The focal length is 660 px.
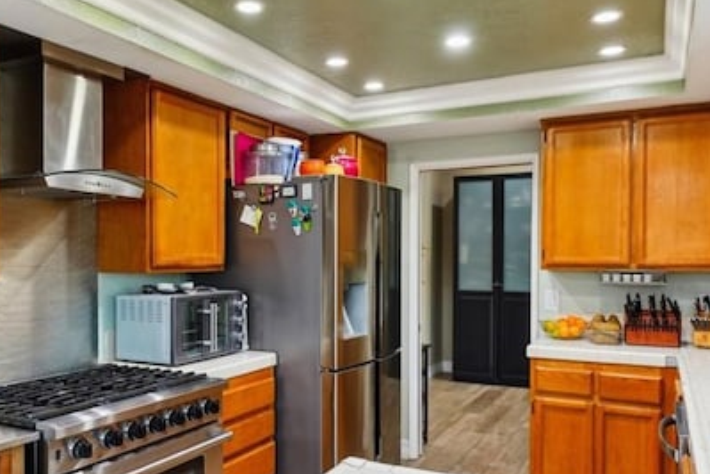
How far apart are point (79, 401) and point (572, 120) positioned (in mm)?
3098

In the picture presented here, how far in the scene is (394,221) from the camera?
408 cm

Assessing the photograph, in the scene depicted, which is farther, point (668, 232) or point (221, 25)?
point (668, 232)

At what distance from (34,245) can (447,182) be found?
5.90m

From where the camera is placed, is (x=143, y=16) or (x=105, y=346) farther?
(x=105, y=346)

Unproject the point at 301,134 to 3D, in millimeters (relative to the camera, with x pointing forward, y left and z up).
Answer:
(4353, 357, 665)

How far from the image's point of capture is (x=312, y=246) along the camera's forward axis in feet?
11.2

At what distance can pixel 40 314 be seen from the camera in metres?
2.74

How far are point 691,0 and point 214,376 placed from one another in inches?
90.6

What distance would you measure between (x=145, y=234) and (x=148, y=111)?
56 centimetres

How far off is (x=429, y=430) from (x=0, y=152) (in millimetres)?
4007

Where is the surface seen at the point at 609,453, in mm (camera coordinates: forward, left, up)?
(3519, -1310, -1126)

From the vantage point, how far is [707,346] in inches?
144

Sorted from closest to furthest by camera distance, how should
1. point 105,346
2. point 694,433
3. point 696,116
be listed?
point 694,433
point 105,346
point 696,116

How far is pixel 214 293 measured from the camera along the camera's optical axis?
3245 millimetres

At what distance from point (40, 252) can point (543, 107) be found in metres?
2.78

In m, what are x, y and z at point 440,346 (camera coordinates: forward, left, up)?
(7.92, -1.00, -1.30)

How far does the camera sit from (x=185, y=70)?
113 inches

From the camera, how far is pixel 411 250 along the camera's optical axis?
4.76 metres

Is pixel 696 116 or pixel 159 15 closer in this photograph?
pixel 159 15

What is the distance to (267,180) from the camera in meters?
3.54

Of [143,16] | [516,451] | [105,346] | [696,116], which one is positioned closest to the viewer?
[143,16]

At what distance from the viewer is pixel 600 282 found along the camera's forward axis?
4.21 m
